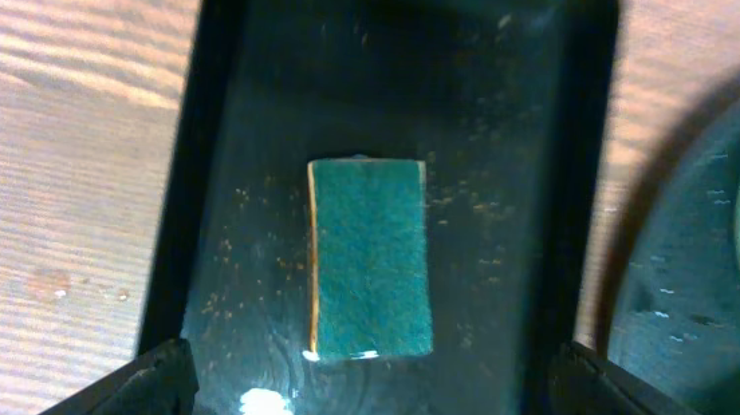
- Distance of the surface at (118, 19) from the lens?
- Maybe 8.7in.
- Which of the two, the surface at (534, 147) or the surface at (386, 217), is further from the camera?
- Farther: the surface at (534, 147)
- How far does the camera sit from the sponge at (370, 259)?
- Around 7.7in.
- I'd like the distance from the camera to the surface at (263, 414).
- 8.5in.
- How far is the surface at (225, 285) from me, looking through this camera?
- Estimated at 8.6in.
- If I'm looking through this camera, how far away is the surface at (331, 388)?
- Close to 8.6in.
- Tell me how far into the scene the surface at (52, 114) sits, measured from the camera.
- It's 8.5in away.
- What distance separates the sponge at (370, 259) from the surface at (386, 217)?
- Somewhere around 0.8in.
